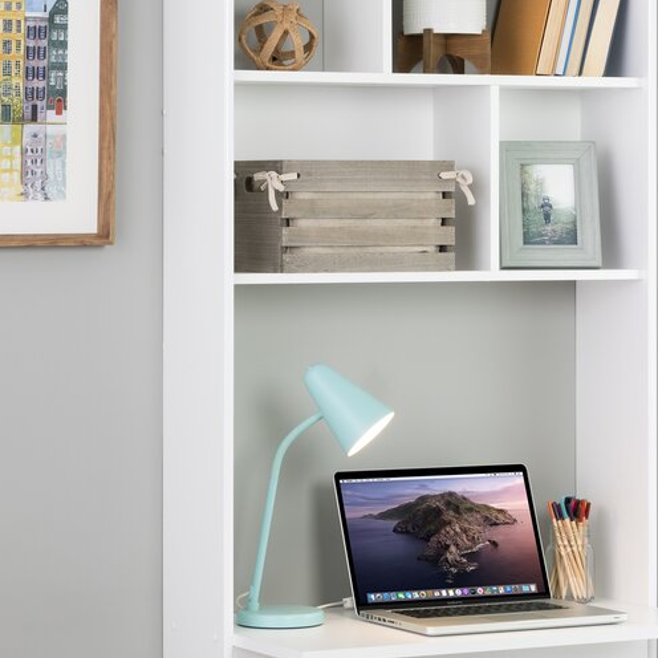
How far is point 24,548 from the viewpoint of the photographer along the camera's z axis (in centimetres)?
442

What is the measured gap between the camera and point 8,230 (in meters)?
4.36

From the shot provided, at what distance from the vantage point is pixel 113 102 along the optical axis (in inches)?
173

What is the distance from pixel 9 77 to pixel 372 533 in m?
0.89

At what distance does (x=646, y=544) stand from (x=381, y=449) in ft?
1.51

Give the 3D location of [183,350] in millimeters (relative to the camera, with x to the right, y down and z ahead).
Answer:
(-221, 33, 4418)

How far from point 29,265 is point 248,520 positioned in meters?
0.55

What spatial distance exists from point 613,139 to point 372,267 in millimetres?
560

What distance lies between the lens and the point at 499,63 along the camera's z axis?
4.73 m

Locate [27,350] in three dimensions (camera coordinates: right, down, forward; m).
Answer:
(-0.46, 0.03, 4.42)

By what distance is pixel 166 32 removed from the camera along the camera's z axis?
448 centimetres

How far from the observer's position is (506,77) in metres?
4.46

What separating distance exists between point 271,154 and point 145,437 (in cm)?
49

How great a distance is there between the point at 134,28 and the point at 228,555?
2.79 feet

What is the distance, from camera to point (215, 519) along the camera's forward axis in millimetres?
4245

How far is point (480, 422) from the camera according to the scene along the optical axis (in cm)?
483

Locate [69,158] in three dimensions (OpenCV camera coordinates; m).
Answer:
(-0.39, -0.26, 4.40)

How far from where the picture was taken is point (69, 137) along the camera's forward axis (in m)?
4.40
